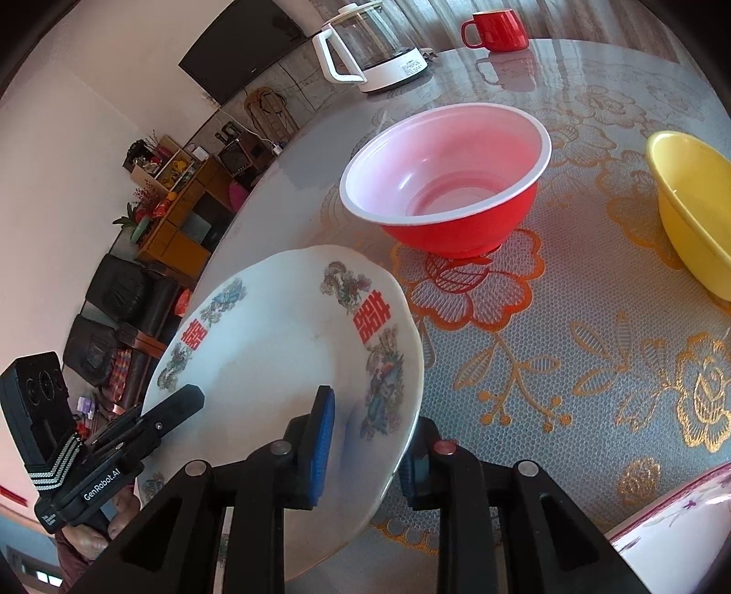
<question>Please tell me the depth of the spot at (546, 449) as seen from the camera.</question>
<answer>8.5 cm.</answer>
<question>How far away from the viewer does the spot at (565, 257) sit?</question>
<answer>11.3 cm.</answer>
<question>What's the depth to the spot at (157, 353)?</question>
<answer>188.5 cm.</answer>
